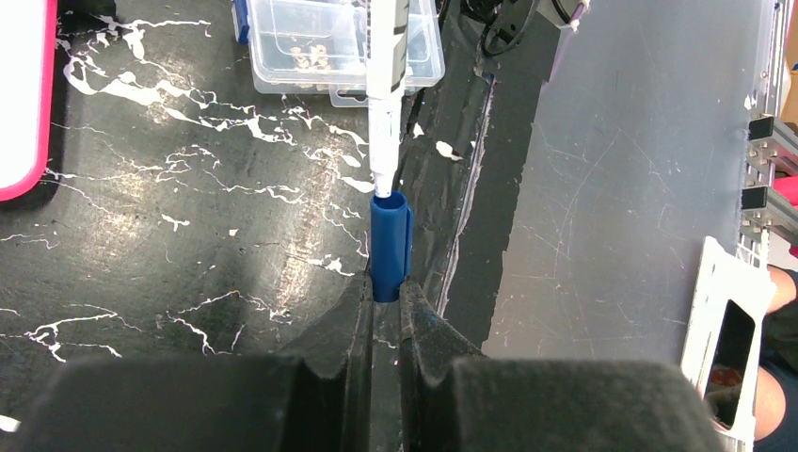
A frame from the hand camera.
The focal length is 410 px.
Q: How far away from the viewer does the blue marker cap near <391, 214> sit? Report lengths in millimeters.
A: 119
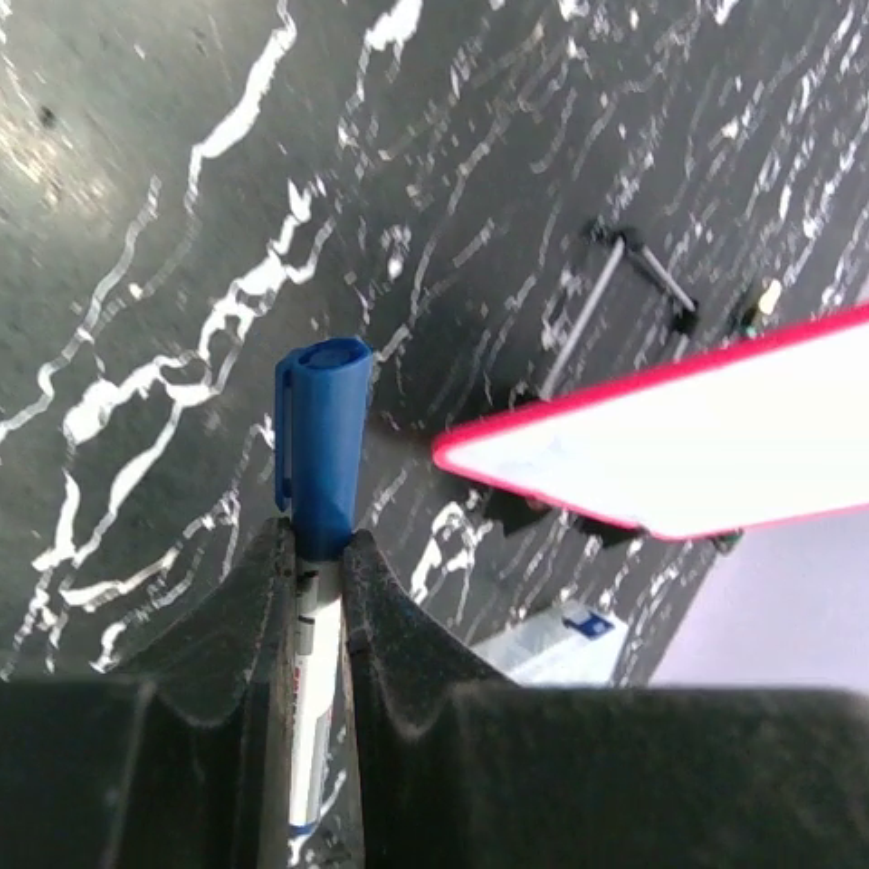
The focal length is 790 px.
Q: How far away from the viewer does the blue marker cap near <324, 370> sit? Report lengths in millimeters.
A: 116
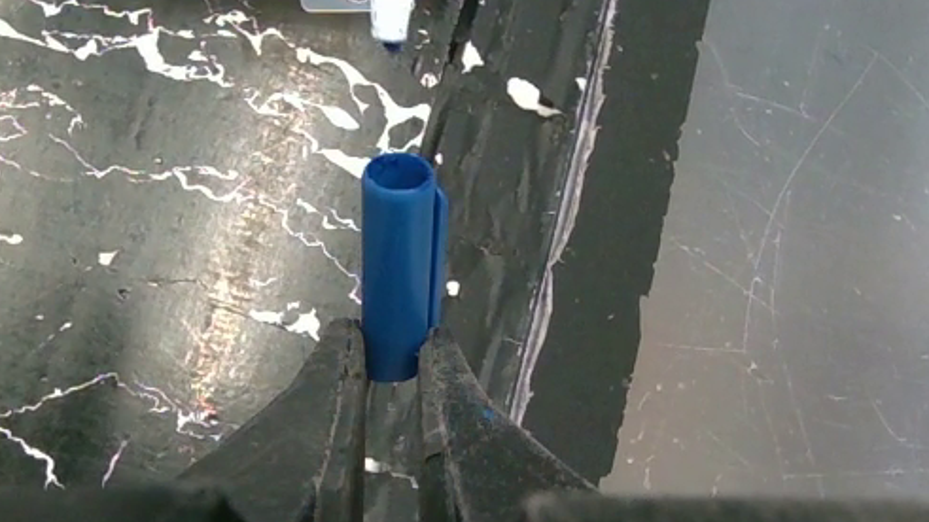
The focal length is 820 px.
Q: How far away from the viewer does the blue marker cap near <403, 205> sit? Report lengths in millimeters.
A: 119
